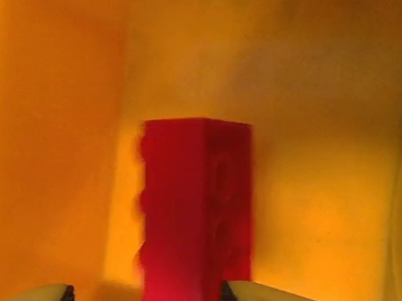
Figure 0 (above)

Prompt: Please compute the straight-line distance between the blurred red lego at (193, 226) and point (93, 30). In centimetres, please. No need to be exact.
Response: around 7 centimetres

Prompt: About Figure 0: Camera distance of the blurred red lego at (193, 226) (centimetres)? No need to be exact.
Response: around 11 centimetres

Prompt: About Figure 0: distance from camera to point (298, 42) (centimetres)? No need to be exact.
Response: around 15 centimetres

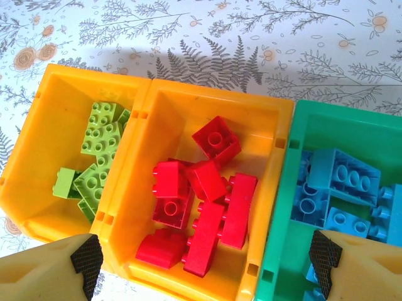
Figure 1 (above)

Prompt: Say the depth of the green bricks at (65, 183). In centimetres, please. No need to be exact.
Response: around 26 centimetres

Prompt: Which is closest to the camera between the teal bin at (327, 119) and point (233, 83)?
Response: the teal bin at (327, 119)

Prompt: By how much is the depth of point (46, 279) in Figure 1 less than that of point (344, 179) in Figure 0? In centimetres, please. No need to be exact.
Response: 9 centimetres

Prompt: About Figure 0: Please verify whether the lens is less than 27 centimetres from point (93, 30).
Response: yes

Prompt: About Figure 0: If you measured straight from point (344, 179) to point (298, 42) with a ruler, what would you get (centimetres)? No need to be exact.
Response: around 5 centimetres

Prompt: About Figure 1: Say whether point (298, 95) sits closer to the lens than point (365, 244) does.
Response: no

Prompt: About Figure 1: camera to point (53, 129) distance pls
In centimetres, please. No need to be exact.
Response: around 26 centimetres

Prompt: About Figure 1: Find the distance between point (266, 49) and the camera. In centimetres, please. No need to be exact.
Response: around 28 centimetres

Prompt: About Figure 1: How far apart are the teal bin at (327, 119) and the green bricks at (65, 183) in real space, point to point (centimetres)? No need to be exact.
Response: around 26 centimetres

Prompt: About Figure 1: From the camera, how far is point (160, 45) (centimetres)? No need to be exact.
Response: around 32 centimetres

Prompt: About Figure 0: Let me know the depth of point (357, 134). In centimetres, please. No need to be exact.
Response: around 15 centimetres

